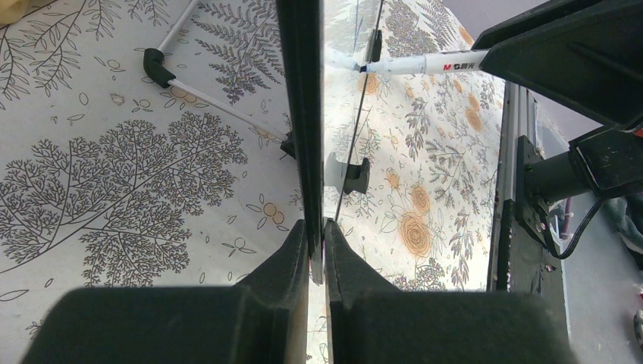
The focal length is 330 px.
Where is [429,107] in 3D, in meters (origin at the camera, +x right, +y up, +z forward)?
(0.132, 0.097, 0.402)

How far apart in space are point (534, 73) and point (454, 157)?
0.807 feet

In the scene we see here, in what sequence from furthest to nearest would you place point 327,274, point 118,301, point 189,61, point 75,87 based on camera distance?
point 189,61, point 75,87, point 327,274, point 118,301

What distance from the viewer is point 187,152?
0.20m

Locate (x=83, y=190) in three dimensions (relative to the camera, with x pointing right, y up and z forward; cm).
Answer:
(-11.7, -0.3, 15.7)

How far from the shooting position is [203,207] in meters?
0.19

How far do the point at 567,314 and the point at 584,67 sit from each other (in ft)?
1.28

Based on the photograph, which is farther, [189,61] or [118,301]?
[189,61]

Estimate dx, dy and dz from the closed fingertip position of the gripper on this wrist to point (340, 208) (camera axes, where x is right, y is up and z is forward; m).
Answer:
(0.016, 0.001, 0.103)

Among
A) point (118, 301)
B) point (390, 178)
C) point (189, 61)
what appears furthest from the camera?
point (390, 178)

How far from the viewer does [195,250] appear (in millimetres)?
178

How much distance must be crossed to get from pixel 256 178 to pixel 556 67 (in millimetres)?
175

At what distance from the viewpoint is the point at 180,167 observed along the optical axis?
0.624 feet

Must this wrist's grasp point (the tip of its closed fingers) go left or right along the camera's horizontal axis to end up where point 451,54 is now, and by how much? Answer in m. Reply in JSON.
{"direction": "right", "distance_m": 0.066}

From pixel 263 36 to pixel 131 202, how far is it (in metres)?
0.18

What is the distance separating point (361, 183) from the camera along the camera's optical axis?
0.808ft

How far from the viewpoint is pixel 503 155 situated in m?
0.49

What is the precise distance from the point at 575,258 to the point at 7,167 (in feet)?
2.15

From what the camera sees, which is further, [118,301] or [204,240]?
[204,240]

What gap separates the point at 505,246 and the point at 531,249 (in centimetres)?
6.1

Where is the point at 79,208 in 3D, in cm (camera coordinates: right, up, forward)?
(-11.6, -1.1, 15.4)

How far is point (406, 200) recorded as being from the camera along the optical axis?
0.31 metres

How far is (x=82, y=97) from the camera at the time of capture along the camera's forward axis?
172mm

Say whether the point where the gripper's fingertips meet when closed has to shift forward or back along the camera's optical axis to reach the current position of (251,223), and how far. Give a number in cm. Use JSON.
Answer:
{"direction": "forward", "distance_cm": 5.4}

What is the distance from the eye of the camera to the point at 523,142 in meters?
0.52

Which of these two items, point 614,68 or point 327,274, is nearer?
point 327,274

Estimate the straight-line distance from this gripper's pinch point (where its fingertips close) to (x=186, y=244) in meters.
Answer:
0.08
